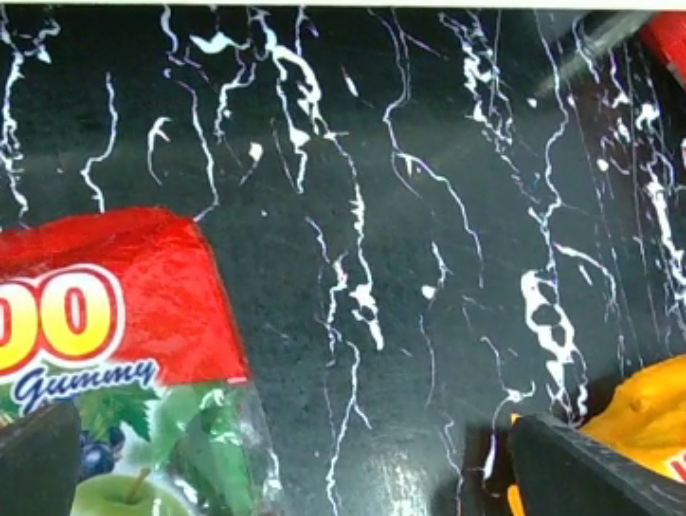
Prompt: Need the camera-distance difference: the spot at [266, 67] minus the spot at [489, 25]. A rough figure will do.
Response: -7 centimeters

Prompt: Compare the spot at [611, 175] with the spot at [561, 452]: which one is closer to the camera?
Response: the spot at [561, 452]

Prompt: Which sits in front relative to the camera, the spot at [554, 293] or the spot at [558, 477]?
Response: the spot at [558, 477]

